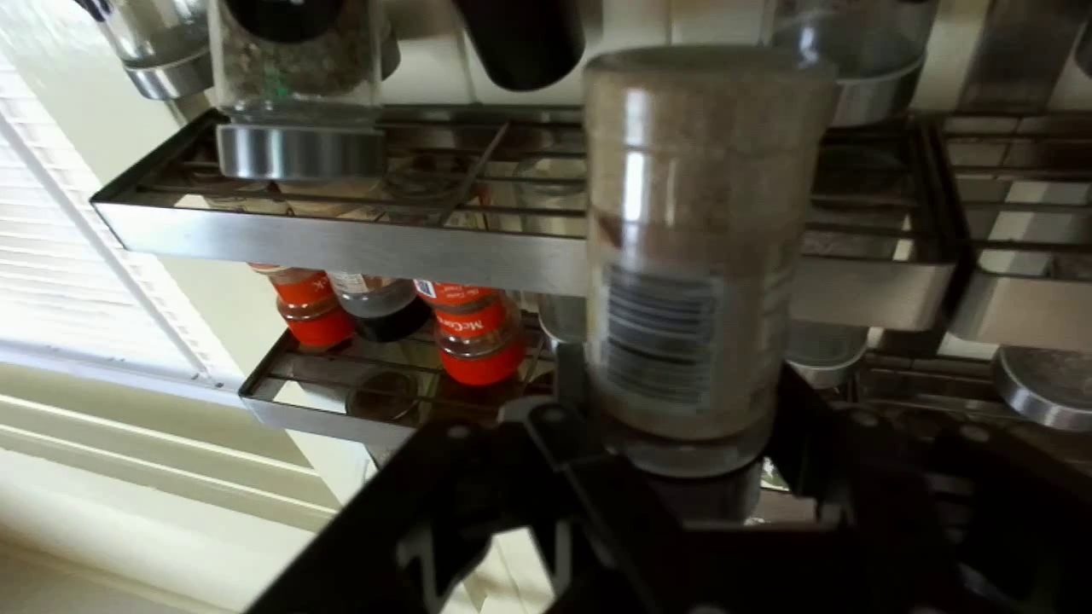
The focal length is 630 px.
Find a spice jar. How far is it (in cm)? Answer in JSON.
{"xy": [479, 329], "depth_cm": 29.3}
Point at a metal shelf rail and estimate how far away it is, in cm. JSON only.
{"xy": [506, 254], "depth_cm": 20.4}
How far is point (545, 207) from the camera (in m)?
0.221
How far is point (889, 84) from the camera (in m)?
0.163
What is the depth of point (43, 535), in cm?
133.4
